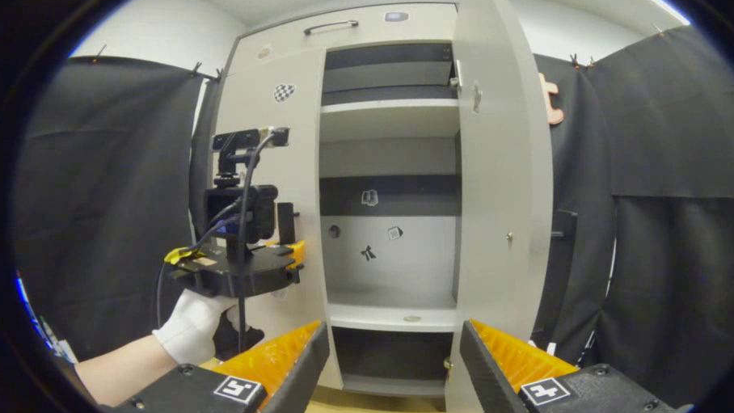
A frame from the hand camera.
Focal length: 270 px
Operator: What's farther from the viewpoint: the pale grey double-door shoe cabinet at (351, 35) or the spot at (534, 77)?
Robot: The pale grey double-door shoe cabinet at (351, 35) is further away.
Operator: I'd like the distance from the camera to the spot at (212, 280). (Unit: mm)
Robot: 232 mm from the camera.
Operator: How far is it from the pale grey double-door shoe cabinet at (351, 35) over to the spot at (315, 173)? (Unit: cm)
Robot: The distance is about 33 cm.
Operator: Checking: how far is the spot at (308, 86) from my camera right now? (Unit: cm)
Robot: I'd say 43 cm.
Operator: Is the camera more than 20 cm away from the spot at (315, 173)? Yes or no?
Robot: yes
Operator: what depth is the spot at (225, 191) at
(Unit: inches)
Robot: Estimated at 11 in.
